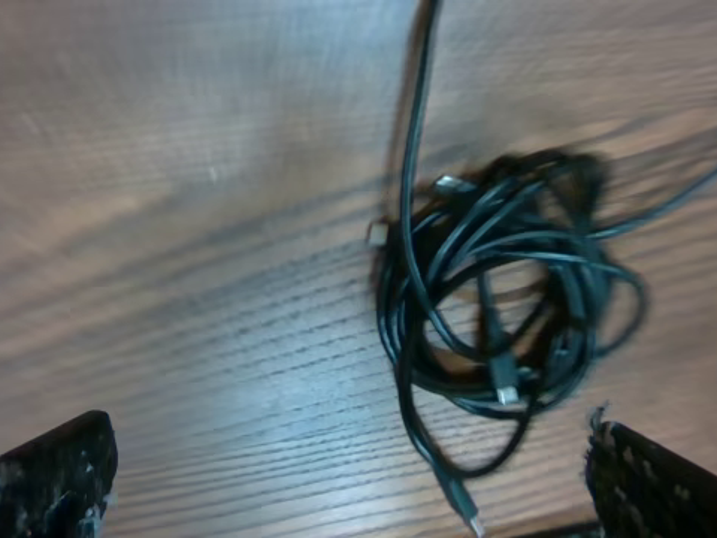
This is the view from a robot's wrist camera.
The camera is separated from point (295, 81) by 17.1 cm.
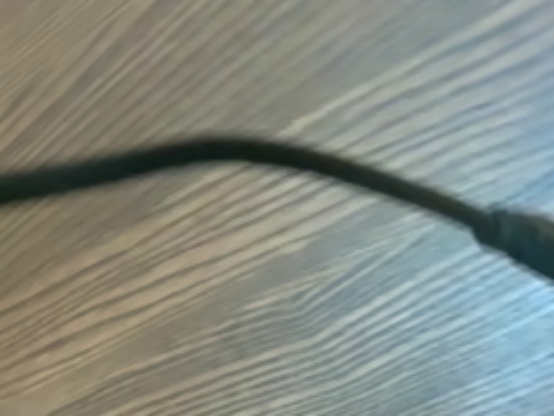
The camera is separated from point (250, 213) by 34.5 cm.
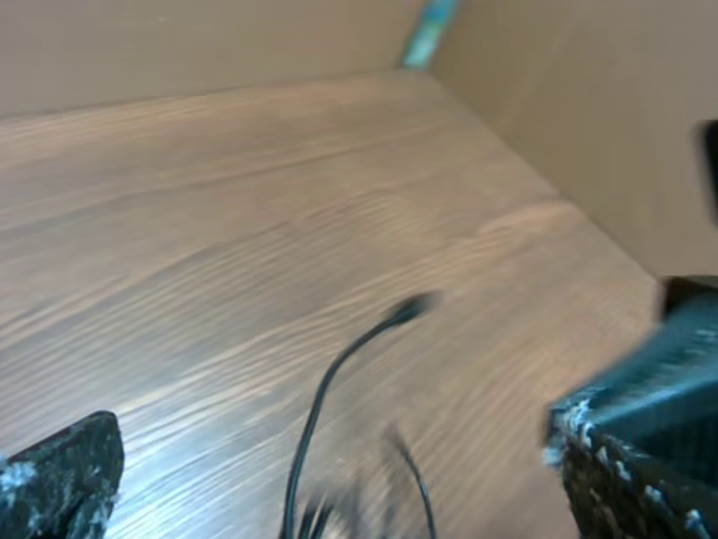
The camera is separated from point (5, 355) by 39.0 cm.
